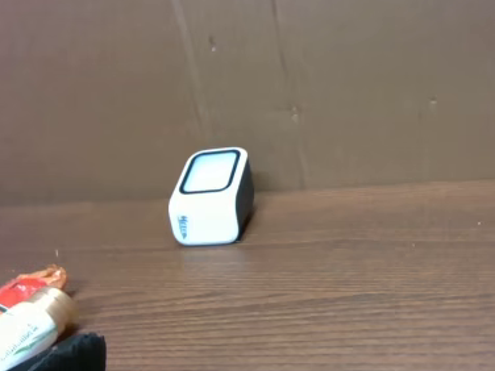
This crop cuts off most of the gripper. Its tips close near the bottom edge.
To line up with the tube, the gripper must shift left.
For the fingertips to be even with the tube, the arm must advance 8 inches.
